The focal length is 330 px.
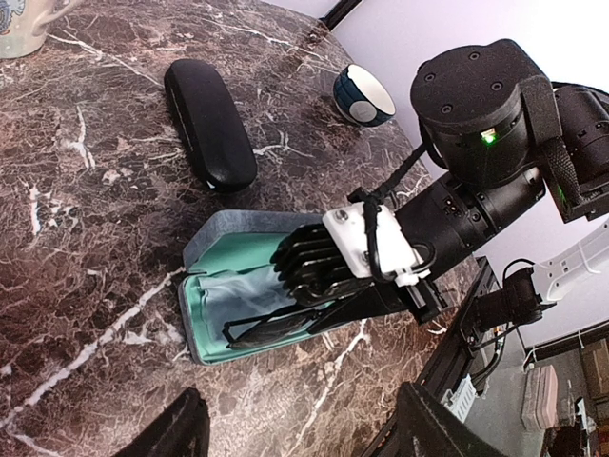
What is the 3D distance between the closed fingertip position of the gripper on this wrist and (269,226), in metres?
0.127

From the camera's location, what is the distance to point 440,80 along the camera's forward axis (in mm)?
143

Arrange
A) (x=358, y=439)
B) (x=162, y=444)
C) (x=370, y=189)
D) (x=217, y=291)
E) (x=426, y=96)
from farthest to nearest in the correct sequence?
(x=370, y=189), (x=358, y=439), (x=217, y=291), (x=426, y=96), (x=162, y=444)

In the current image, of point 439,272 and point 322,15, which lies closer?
point 439,272

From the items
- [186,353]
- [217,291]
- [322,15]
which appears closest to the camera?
[186,353]

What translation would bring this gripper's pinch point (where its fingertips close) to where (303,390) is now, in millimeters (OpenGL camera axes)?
(3, -86, -170)

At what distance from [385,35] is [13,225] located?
0.837 meters

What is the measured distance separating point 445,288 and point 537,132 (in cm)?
40.8

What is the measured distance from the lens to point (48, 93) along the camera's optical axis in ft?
0.723

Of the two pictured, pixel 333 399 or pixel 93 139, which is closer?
pixel 93 139

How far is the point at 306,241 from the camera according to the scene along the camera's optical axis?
0.152 m

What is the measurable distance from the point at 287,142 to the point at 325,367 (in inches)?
10.37

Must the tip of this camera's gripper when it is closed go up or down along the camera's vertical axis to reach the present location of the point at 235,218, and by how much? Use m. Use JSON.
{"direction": "up", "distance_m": 0.061}

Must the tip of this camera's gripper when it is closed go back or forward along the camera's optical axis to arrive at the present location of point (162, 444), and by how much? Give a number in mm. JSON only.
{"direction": "back", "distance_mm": 32}

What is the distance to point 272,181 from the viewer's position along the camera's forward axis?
350mm

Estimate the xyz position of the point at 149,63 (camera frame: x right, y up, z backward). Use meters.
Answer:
(-0.165, 0.188, -0.311)

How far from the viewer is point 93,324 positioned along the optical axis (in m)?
0.185

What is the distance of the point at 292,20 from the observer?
1.967ft

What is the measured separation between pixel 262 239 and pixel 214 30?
0.377 meters

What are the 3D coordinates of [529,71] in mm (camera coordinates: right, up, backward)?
(107, 72, -111)

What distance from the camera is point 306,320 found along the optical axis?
0.228 metres

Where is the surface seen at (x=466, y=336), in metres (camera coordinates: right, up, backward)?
(0.274, -0.172, -0.459)

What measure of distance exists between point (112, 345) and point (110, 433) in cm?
6.1

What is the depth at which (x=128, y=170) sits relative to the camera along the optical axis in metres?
0.249

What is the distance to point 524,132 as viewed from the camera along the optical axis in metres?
0.132

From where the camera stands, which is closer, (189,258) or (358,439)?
(189,258)

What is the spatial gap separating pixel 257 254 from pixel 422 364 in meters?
0.285
